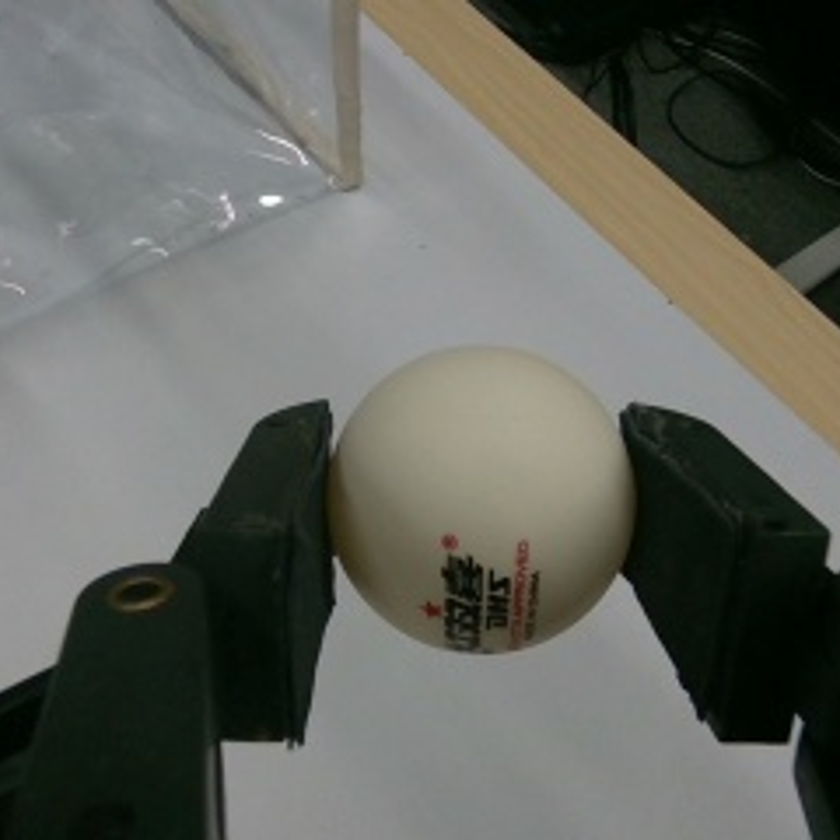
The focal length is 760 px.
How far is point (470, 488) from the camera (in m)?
0.081
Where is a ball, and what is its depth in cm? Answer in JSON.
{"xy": [481, 509], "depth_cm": 8.1}
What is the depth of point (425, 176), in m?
0.365
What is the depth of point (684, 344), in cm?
34.2
